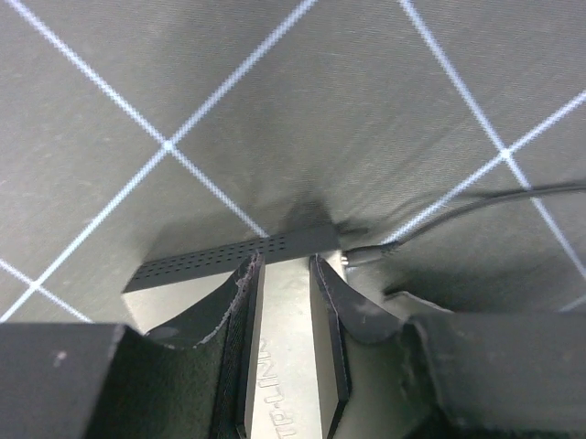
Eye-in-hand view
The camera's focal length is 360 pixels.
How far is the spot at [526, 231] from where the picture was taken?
17.8 cm
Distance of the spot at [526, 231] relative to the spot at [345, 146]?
10.3 cm
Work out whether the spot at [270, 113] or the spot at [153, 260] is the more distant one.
the spot at [153, 260]
